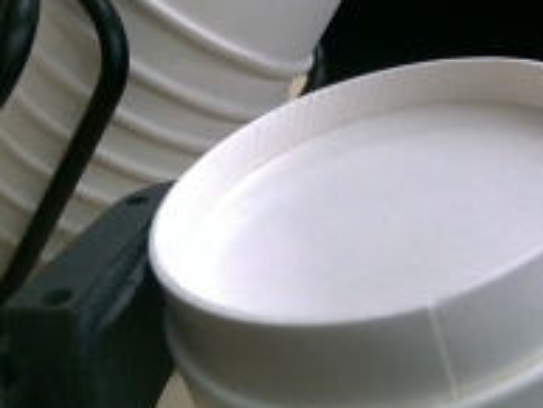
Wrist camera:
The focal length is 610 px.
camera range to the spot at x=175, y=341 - 3.3 inches.
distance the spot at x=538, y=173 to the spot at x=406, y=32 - 48.2 inches.
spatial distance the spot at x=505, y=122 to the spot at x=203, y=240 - 1.9 inches.
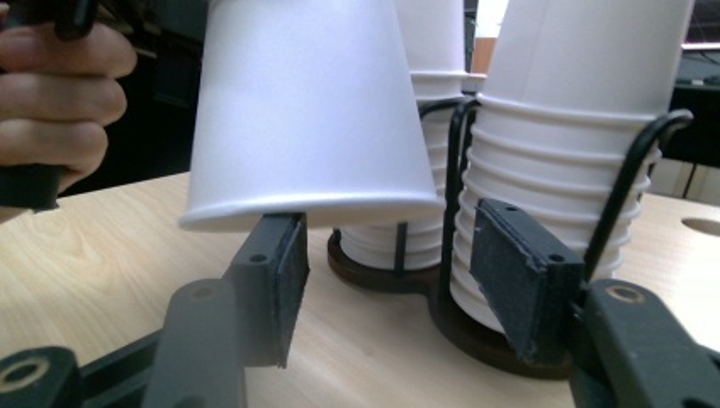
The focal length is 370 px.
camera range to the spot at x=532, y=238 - 3.3 inches.
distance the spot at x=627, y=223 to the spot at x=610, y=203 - 1.2 inches.
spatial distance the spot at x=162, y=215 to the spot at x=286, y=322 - 13.9 inches.
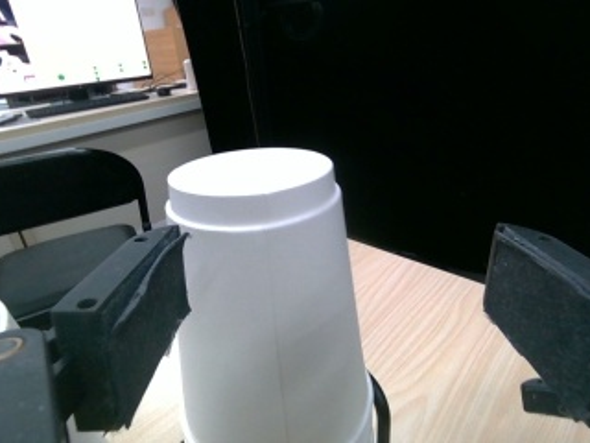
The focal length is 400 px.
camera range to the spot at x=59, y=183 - 33.6 inches.
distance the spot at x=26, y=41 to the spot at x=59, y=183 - 39.4 inches.
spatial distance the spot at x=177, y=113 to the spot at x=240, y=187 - 65.8 inches.
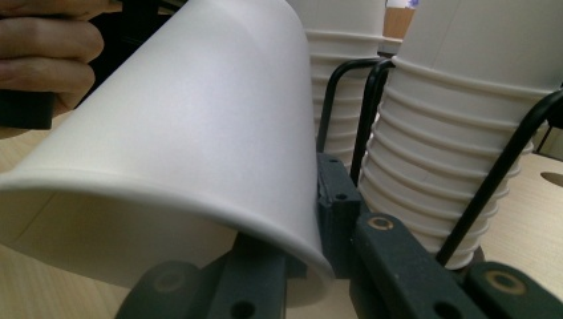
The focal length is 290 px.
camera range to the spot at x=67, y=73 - 5.5 inches.
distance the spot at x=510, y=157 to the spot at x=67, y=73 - 8.6 inches.
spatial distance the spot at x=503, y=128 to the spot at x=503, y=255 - 5.6 inches.
